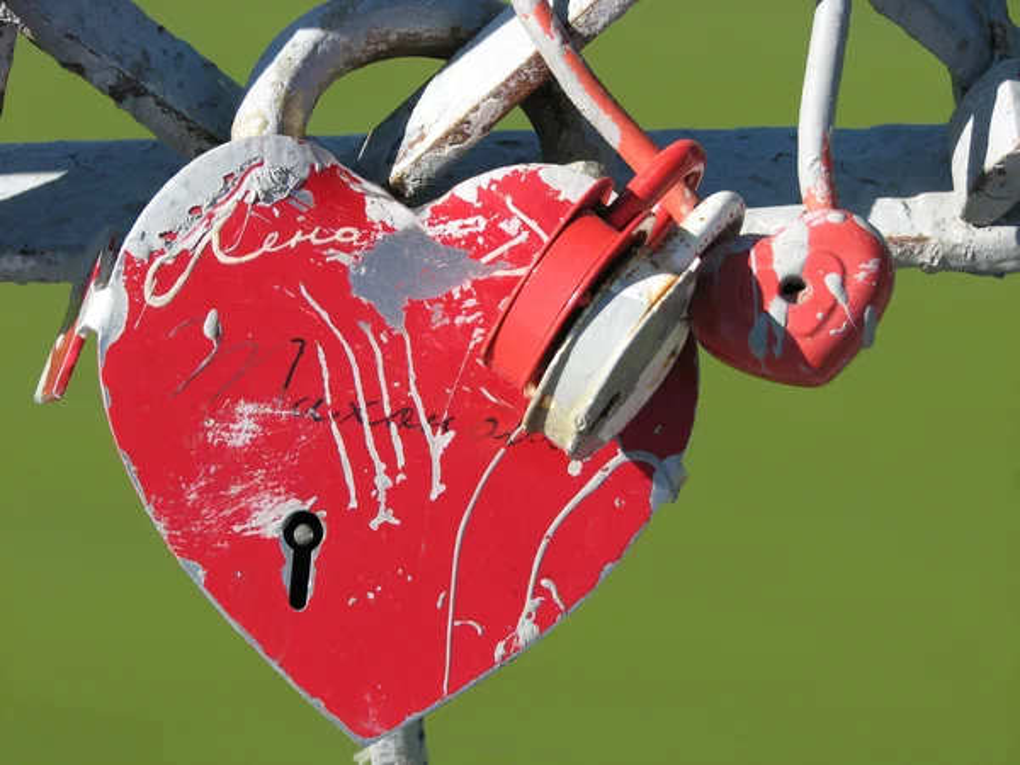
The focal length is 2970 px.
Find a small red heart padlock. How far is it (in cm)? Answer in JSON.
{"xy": [796, 300], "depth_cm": 55.9}
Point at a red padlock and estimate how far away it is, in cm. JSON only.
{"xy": [582, 262], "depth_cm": 54.3}
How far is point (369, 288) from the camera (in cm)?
58.5
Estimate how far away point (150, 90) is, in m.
0.611
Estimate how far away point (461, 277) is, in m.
0.585
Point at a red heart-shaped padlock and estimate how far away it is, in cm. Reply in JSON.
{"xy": [362, 424], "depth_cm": 58.5}
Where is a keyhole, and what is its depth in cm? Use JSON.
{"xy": [301, 553], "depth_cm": 58.4}
